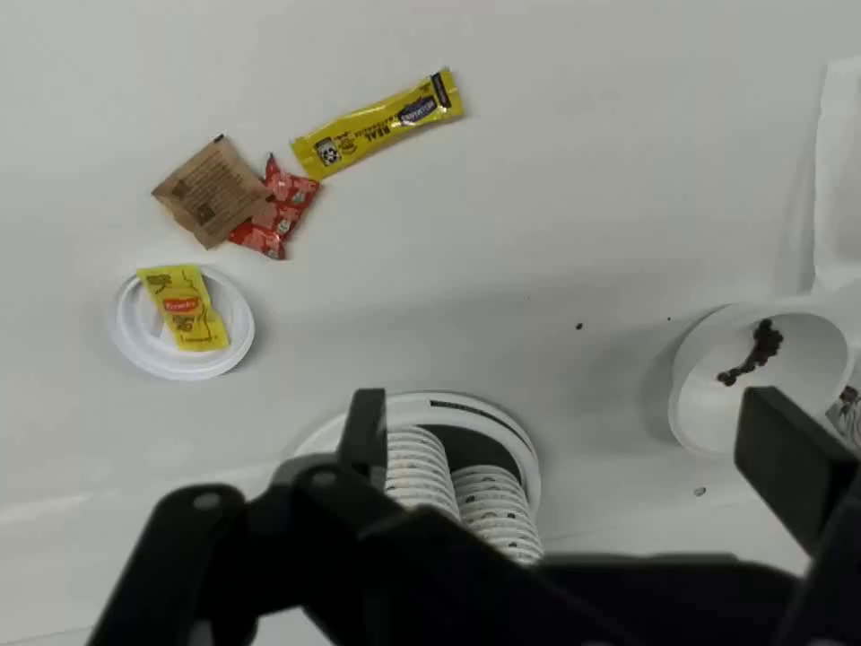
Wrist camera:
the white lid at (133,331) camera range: 0.459 m
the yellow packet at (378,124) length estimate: 0.110 m
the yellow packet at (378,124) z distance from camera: 0.404 m
